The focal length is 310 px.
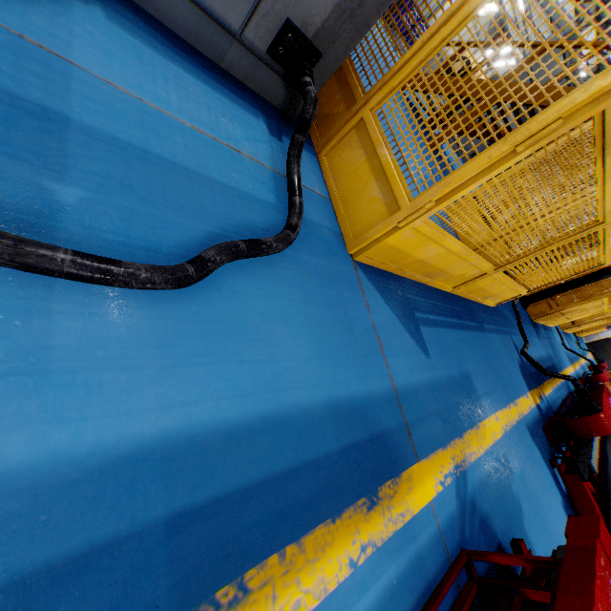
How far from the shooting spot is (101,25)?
1.43 m

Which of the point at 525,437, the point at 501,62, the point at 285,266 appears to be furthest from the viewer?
the point at 501,62

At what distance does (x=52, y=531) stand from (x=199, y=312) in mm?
700

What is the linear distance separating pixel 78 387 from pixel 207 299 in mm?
517

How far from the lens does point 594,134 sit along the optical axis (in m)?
1.60

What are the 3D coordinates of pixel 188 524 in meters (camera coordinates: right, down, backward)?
(-0.33, 0.62, -0.87)

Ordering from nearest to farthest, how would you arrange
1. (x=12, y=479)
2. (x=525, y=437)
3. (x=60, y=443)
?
(x=12, y=479) → (x=60, y=443) → (x=525, y=437)

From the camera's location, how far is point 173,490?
88 cm

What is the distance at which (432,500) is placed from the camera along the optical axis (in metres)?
1.73

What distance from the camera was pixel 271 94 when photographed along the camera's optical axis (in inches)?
89.9

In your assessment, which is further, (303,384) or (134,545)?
(303,384)

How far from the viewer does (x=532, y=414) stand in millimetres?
4039

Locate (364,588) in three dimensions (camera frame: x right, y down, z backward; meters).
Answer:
(0.23, 1.10, -1.18)

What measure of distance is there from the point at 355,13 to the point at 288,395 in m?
2.33

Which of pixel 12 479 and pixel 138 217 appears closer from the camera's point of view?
pixel 12 479

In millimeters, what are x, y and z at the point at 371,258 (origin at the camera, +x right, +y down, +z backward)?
(509, -363, -2346)

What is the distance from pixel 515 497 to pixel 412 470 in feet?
5.14

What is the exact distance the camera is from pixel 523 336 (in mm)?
5844

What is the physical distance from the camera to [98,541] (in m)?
0.73

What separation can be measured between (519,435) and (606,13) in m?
3.48

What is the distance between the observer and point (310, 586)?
104 centimetres

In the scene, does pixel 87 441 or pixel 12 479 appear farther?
pixel 87 441

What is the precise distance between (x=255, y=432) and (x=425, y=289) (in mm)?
2497
